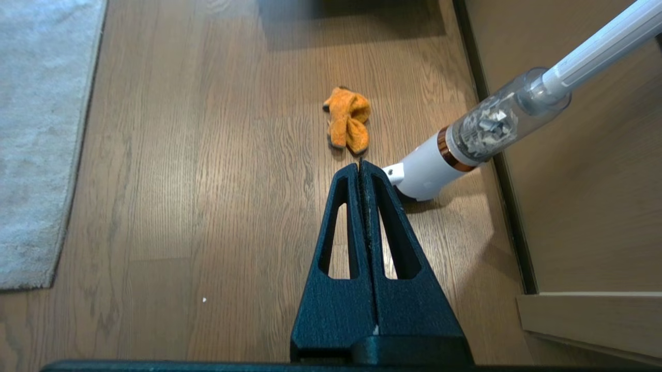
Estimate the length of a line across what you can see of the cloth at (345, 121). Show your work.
Physical span ≈ 12.8 cm
Edges: (344, 148), (347, 89)
Span in the image = √((347 - 344)² + (148 - 89)²) = 59 px
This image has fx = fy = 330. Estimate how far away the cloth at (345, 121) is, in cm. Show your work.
Distance = focal length × physical span / span in the image = 330 × 12.8 / 59 = 71.6 cm
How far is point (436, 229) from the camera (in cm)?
65.4
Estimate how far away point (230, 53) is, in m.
0.814
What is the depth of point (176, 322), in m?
0.620
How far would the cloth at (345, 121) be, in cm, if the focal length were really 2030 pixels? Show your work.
Distance = focal length × physical span / span in the image = 2030 × 12.8 / 59 = 440.4 cm
